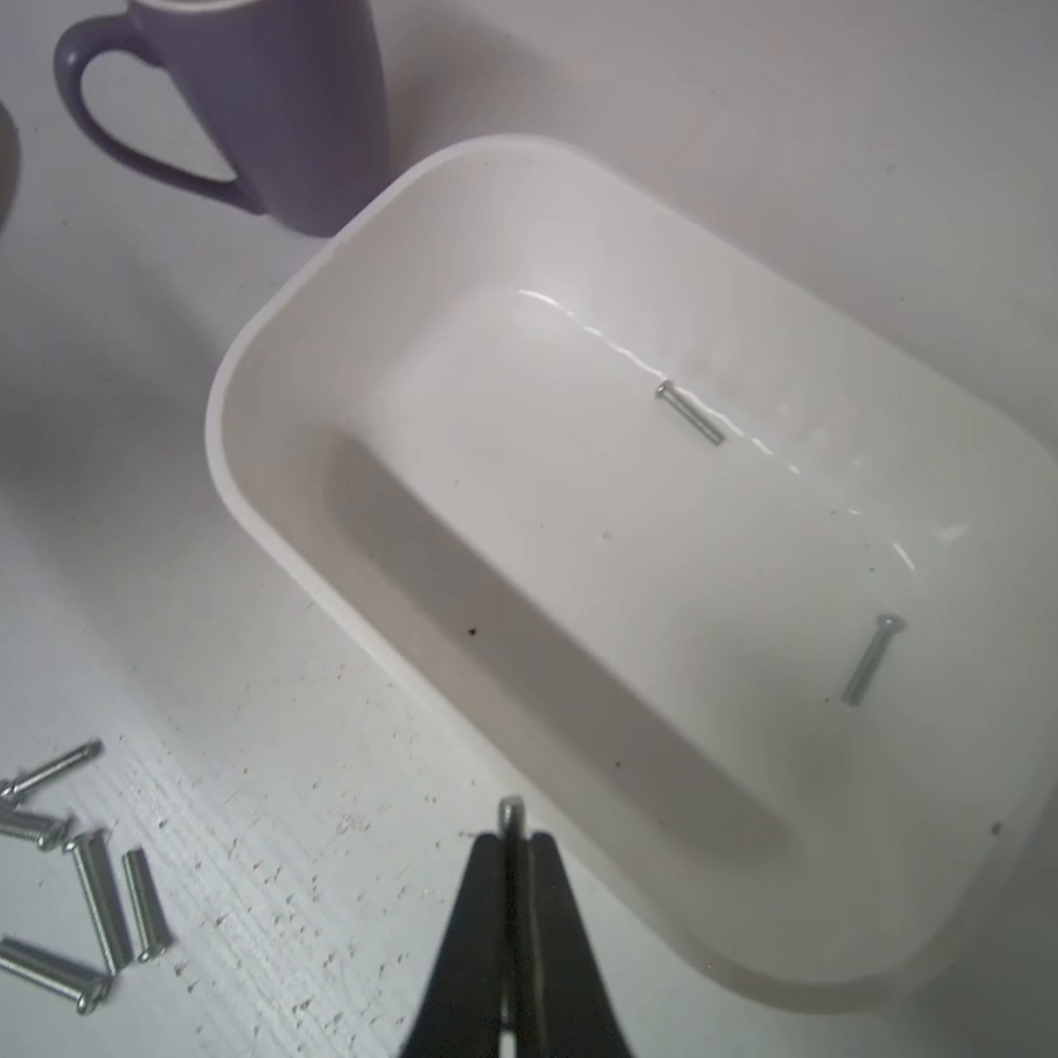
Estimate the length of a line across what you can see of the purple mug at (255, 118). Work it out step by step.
Actual size ~ 10.8 cm
Edge pixels: (73, 118), (386, 118)
Size in the image = 386 - 73 = 313 px
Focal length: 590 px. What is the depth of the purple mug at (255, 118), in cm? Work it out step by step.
Depth = focal length * actual size / size in the image = 590 * 10.8 / 313 = 20.4 cm
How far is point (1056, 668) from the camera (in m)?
0.15
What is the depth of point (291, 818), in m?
0.20
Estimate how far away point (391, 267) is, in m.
0.22
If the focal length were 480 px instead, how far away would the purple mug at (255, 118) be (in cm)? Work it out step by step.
Depth = focal length * actual size / size in the image = 480 * 10.8 / 313 = 16.6 cm
